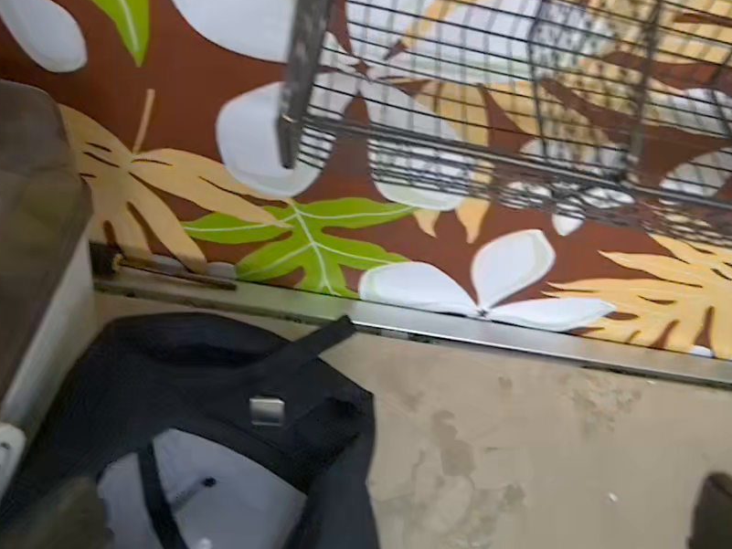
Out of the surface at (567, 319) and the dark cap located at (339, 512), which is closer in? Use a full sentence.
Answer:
The surface at (567, 319) and the dark cap located at (339, 512) differ in depth, and the closer of them is the dark cap located at (339, 512).
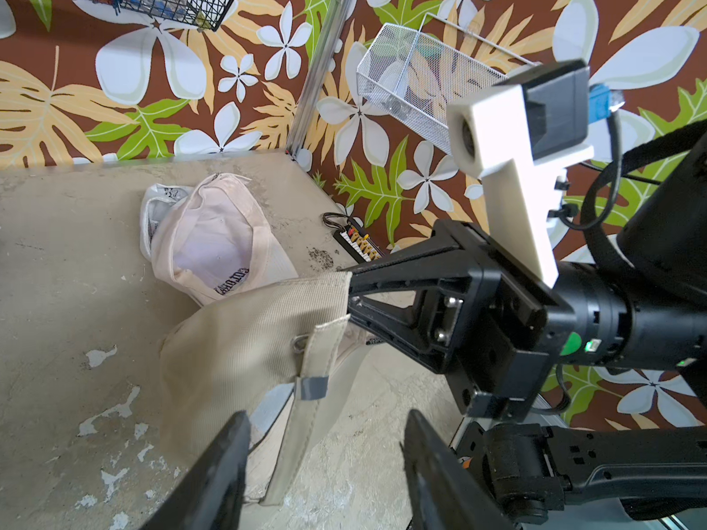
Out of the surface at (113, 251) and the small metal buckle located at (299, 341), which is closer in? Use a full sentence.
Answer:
The surface at (113, 251) and the small metal buckle located at (299, 341) differ in depth, and the closer of them is the small metal buckle located at (299, 341).
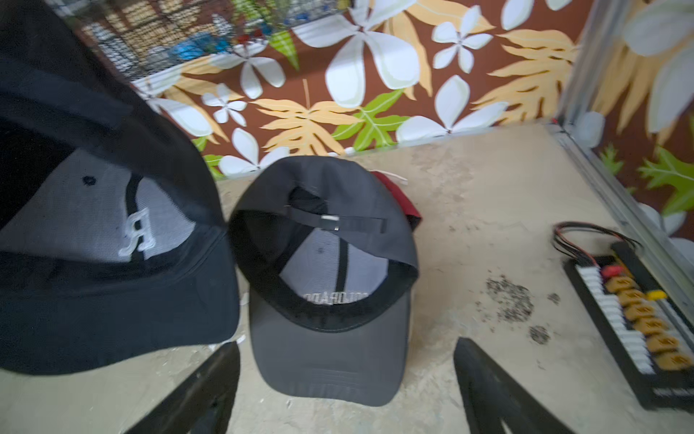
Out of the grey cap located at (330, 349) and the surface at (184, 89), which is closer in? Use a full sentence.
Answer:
The grey cap located at (330, 349) and the surface at (184, 89) differ in depth, and the closer of them is the grey cap located at (330, 349).
